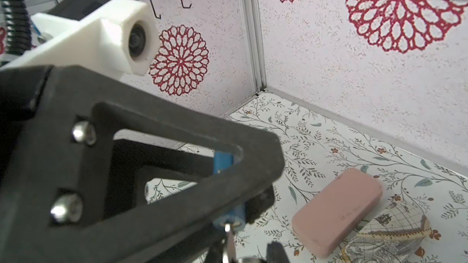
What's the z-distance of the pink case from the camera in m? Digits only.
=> 0.398
